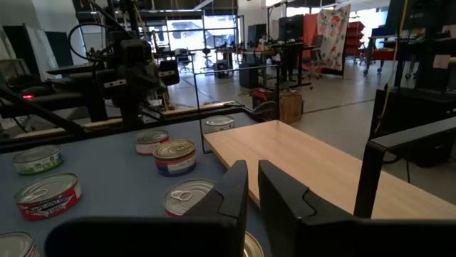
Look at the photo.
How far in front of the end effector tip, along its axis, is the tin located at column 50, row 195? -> Approx. 20.3 centimeters.
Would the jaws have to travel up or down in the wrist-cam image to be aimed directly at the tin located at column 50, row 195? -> Down.
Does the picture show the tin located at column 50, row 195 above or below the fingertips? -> Below.
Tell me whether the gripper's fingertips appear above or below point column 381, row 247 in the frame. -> Above.
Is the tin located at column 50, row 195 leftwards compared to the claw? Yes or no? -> Yes.
